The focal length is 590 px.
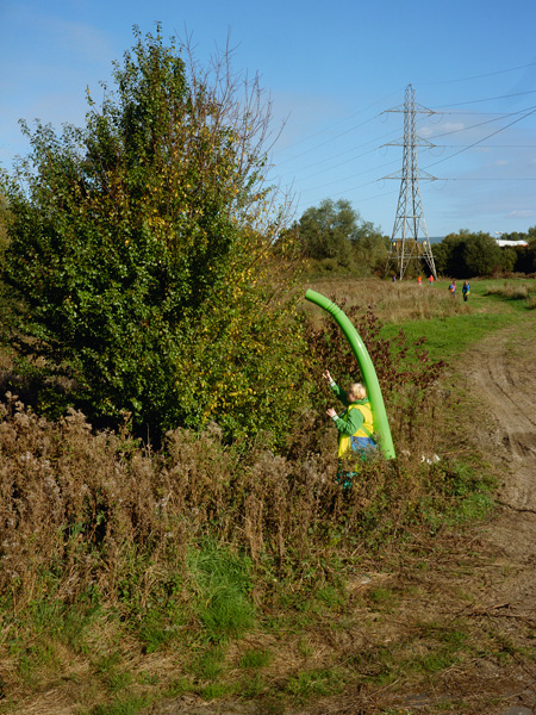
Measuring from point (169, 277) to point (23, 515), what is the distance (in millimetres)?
3384

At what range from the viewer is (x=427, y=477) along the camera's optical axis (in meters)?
7.22

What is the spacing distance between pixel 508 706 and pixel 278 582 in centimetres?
193

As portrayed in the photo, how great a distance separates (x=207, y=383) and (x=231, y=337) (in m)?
0.72

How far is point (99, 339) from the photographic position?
7.25m

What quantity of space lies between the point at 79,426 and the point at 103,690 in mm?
2363

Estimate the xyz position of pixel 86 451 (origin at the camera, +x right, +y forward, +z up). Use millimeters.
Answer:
(-1642, 5375, -845)

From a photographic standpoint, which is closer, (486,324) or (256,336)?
(256,336)

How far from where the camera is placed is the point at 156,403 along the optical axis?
6.66 metres

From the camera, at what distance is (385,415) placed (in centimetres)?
712

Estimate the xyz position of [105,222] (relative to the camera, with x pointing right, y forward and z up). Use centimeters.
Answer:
(-200, 730, 166)

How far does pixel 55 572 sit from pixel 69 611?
395 millimetres

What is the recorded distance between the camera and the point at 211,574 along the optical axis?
16.0 ft

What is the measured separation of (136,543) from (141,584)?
328 millimetres

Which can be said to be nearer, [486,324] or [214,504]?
[214,504]

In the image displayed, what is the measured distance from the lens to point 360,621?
15.5 feet

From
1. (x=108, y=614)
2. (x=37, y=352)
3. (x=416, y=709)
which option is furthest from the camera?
(x=37, y=352)

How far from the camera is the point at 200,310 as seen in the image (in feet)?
22.9

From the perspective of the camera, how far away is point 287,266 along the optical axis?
30.6ft

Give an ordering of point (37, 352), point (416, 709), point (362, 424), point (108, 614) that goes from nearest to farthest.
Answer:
point (416, 709) < point (108, 614) < point (362, 424) < point (37, 352)

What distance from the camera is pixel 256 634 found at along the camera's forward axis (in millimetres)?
4551

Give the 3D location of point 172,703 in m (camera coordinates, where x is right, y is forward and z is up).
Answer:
(-0.61, 3.80, -2.21)
